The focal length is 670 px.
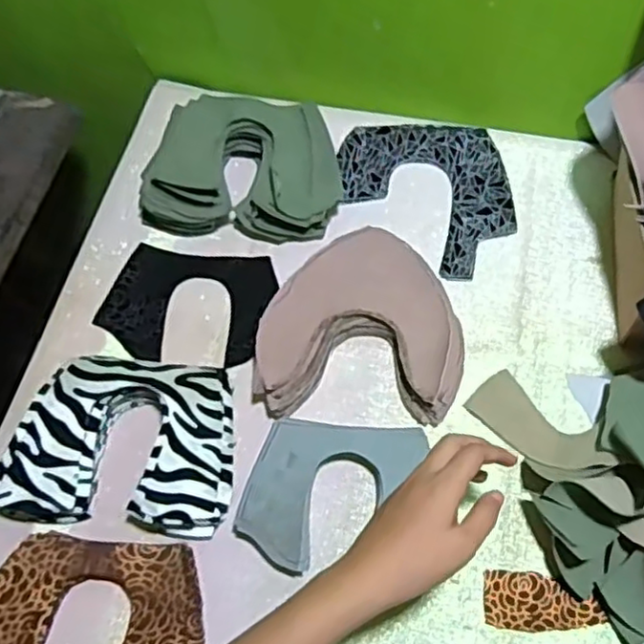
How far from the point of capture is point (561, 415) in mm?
564

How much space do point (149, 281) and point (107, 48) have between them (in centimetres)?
28.3

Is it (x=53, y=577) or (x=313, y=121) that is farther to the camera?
(x=313, y=121)

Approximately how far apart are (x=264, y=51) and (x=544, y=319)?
0.390 m

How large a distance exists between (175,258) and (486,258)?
0.296m

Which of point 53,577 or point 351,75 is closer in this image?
point 53,577

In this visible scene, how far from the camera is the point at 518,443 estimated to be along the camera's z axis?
1.823 ft

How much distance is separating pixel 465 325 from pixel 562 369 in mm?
99

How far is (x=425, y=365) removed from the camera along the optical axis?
1.876 feet

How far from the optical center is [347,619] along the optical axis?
0.378 m

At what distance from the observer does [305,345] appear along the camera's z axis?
0.605m

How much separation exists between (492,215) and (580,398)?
0.689 ft

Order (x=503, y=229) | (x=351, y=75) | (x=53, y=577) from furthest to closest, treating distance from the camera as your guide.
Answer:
(x=351, y=75) → (x=503, y=229) → (x=53, y=577)

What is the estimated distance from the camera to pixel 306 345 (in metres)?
0.605

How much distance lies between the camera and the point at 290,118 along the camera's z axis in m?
0.695

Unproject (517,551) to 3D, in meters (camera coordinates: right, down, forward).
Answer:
(0.161, 0.187, 0.519)

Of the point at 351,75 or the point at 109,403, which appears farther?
the point at 351,75

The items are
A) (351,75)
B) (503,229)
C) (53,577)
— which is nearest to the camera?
(53,577)

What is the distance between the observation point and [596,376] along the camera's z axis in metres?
0.573

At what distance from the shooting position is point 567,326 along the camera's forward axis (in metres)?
0.604

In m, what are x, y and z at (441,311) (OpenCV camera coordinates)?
(0.112, -0.009, 0.592)

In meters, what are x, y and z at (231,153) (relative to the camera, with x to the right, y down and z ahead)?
(-0.080, -0.170, 0.728)

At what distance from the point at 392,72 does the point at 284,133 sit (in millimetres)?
131
